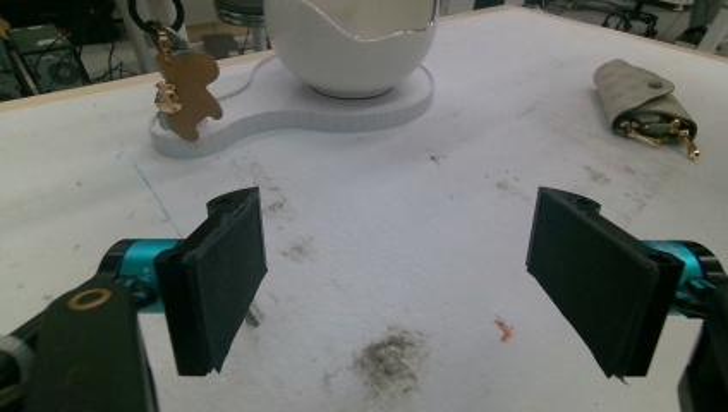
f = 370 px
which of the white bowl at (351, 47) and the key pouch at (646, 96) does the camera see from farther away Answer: key pouch
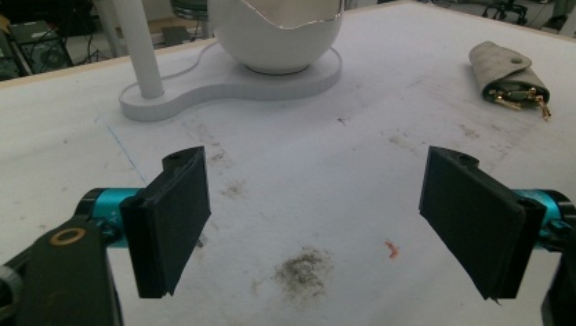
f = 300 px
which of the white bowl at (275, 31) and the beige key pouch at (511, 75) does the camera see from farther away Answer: beige key pouch
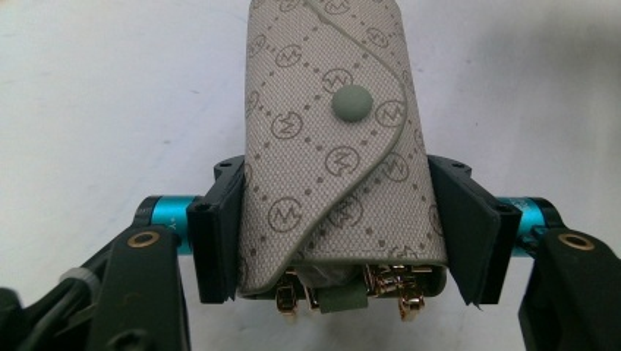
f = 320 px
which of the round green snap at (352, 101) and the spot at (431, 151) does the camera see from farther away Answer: spot at (431, 151)
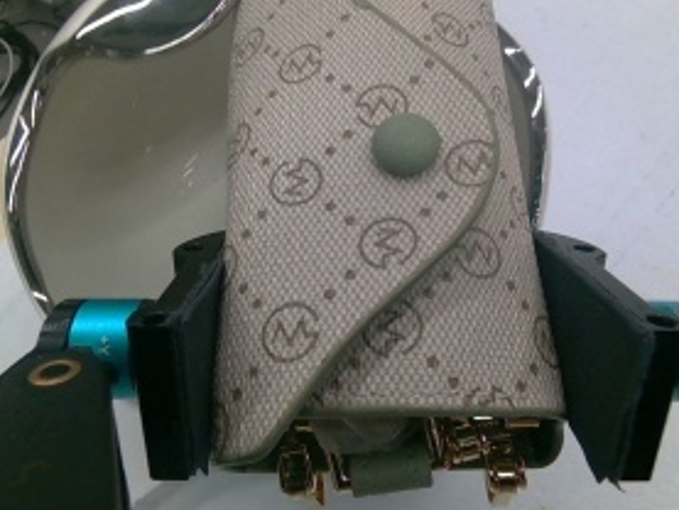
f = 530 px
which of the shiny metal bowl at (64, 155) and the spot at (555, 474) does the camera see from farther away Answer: spot at (555, 474)
